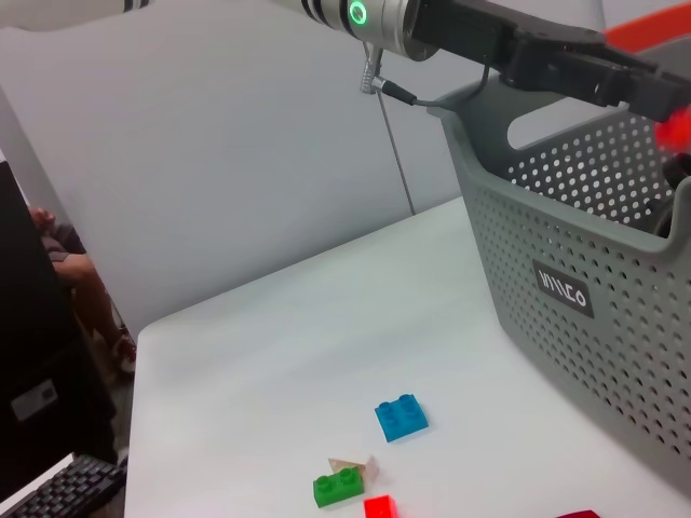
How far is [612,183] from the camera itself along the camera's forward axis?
56.0cm

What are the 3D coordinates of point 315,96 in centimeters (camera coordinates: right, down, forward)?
(-4.5, -20.4, 80.5)

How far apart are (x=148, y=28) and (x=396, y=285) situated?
40.0 centimetres

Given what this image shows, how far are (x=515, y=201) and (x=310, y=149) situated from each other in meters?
0.486

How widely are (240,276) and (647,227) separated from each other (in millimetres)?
490

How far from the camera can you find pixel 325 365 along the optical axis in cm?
59.5

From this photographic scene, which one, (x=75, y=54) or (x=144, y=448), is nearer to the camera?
(x=144, y=448)

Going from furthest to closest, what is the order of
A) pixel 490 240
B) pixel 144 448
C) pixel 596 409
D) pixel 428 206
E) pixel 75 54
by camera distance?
pixel 428 206
pixel 75 54
pixel 144 448
pixel 490 240
pixel 596 409

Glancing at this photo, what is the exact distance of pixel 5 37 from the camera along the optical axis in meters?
0.709

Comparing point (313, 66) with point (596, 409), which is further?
point (313, 66)

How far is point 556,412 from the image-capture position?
44.2 cm

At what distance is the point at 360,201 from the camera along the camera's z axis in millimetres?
859

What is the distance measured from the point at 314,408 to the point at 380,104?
43.7cm

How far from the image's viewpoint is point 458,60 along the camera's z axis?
2.734ft

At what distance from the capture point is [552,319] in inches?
16.09

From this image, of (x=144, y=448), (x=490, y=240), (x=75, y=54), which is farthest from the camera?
(x=75, y=54)

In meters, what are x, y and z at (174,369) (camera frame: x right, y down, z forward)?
(-0.186, 0.112, 0.686)

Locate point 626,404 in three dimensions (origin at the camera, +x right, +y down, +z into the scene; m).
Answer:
(0.149, 0.077, 0.358)

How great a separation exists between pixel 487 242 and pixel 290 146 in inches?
15.97

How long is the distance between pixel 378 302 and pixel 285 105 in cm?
28.7

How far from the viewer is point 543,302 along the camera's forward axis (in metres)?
0.409

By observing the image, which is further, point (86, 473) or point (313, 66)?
point (86, 473)

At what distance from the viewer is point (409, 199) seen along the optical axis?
34.44 inches
